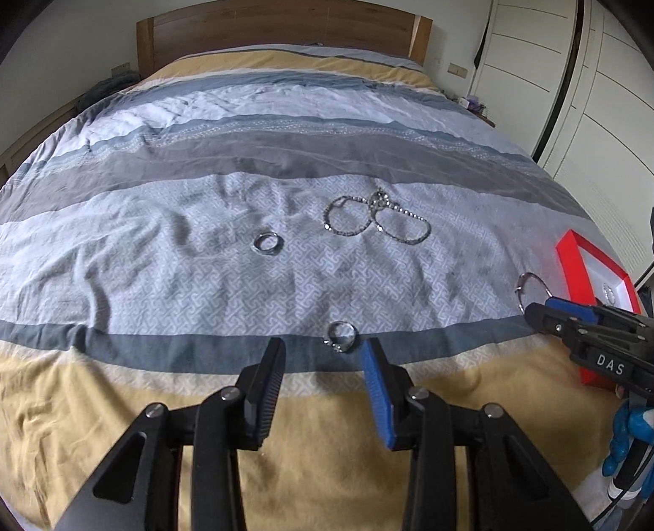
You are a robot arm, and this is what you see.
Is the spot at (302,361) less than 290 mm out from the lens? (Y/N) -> Y
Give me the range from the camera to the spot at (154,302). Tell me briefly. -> 147 mm from the camera.
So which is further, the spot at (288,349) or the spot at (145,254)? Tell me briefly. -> I think the spot at (145,254).
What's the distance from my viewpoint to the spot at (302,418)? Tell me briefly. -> Roughly 118 mm from the viewpoint.
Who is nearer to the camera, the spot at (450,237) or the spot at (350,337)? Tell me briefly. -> Closer: the spot at (350,337)
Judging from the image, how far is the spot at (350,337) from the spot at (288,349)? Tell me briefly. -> Roughly 39 mm in a straight line.
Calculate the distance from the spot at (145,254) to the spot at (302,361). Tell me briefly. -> Best guess: 149 mm.
